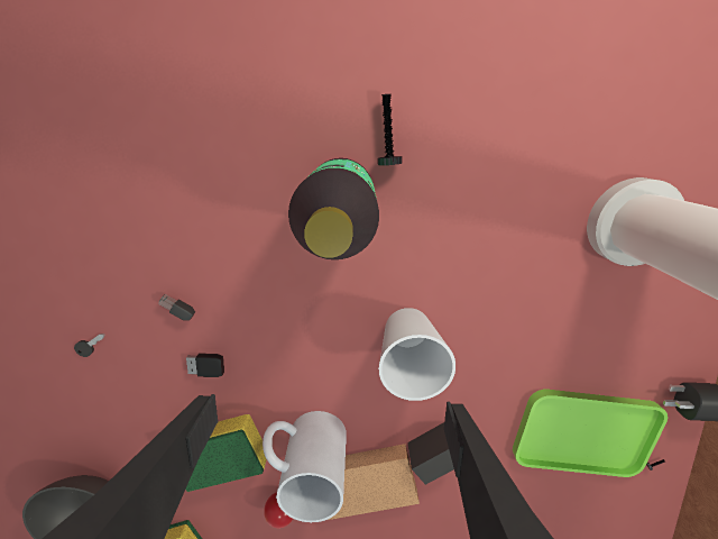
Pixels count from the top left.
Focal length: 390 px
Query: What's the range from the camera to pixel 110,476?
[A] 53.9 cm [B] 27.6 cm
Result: [A] 53.9 cm
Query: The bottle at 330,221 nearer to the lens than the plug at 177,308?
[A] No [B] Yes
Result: [B] Yes
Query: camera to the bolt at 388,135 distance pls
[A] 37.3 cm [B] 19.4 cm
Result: [A] 37.3 cm
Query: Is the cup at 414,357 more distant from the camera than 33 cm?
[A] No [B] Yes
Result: [B] Yes
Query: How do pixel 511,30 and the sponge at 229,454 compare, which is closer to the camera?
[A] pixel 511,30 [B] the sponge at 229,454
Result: [A] pixel 511,30
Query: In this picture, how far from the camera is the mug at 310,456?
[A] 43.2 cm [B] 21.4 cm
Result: [A] 43.2 cm
